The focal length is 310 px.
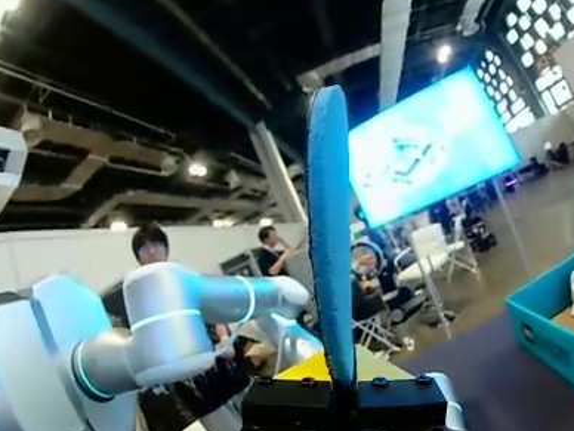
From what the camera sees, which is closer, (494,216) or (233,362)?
(233,362)

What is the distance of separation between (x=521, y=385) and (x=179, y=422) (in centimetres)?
280.1

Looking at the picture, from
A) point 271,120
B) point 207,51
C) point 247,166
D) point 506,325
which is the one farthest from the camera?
point 247,166

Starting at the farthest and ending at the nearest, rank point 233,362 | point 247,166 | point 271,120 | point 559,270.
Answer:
point 247,166
point 271,120
point 233,362
point 559,270

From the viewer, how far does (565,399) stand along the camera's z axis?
0.327 m

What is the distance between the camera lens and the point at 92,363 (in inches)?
16.67

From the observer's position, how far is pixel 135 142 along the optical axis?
5.088m

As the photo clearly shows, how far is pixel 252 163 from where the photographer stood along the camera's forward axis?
7.037 m

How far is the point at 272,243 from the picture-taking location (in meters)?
3.766

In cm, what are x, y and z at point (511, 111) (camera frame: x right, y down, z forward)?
(499.9, -252.0, 552.4)

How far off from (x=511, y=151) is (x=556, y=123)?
5829mm

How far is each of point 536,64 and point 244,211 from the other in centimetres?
756.4

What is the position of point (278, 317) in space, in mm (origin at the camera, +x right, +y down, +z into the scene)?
(-26, 254, 754)

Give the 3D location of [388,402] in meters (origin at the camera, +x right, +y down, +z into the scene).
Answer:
(0.025, 0.049, 0.068)

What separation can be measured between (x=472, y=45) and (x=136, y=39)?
6.770 m

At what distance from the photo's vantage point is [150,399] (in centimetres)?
248.7

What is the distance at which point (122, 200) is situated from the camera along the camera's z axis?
5706mm

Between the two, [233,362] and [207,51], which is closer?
[233,362]

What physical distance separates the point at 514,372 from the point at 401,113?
1560 mm

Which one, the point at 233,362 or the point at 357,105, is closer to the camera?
the point at 233,362

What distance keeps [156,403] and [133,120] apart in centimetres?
439.4

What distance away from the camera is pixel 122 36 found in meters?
3.325

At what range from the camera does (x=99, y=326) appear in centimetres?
52.3
